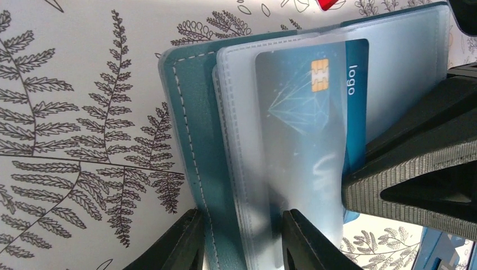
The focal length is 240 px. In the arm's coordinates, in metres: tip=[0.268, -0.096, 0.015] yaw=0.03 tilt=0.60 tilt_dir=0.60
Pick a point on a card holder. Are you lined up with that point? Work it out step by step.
Card holder: at (192, 141)
Spot straight below the gripper: (244, 222)
Offset right in the picture ≈ -0.018 m
Offset up in the picture ≈ 0.034 m
Picture right, in the arm's axes = (cos(yaw), sin(yaw)) = (cos(0.03), sin(0.03)) = (1.000, 0.030)
Picture up, in the arm's axes = (-sin(yaw), cos(yaw)) = (-0.030, 1.000)
Move = offset right × picture right + offset up × picture up = -0.018 × (1.000, 0.030) + 0.034 × (-0.030, 1.000) = (-0.019, 0.033) m
New position = tip + move = (0.268, -0.096) + (-0.019, 0.033) = (0.249, -0.063) m
Length of the move = √((-0.019)² + 0.033²) = 0.038 m
Lined up (within 0.02 m)? 0.038 ≥ 0.02, so no
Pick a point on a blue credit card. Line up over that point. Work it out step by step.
Blue credit card: at (355, 84)
Spot straight below the gripper: (244, 222)
Offset right in the picture ≈ 0.046 m
Offset up in the picture ≈ 0.054 m
Picture right, in the arm's axes = (cos(yaw), sin(yaw)) = (cos(0.03), sin(0.03)) = (1.000, 0.030)
Picture up, in the arm's axes = (-sin(yaw), cos(yaw)) = (-0.030, 1.000)
Move = offset right × picture right + offset up × picture up = 0.046 × (1.000, 0.030) + 0.054 × (-0.030, 1.000) = (0.044, 0.055) m
New position = tip + move = (0.268, -0.096) + (0.044, 0.055) = (0.312, -0.041) m
Length of the move = √(0.044² + 0.055²) = 0.070 m
Already lined up (within 0.02 m)? 0.070 ≥ 0.02, so no
